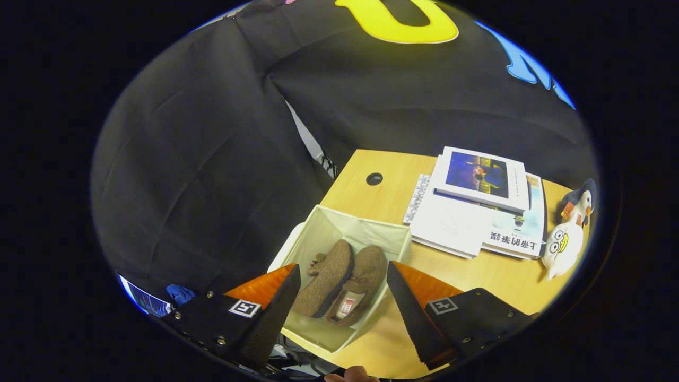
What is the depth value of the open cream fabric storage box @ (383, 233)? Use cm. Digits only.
29.9
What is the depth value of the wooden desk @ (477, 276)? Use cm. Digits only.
26.8
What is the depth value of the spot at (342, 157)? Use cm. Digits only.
90.5
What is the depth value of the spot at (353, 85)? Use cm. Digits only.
48.7
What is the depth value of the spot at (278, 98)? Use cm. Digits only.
65.3
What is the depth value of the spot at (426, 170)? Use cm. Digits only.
52.6
